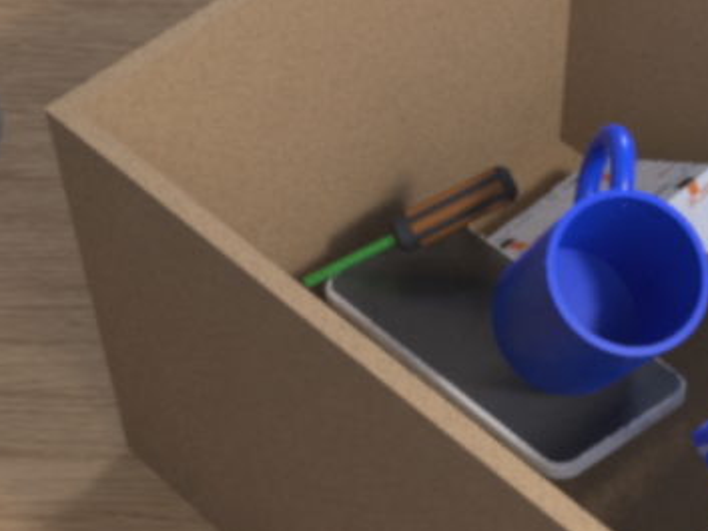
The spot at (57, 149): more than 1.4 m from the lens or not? No.
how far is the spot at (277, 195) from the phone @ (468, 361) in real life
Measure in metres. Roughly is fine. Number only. 0.12
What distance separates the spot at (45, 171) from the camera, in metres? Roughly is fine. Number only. 0.95
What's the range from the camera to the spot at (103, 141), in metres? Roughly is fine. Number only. 0.65
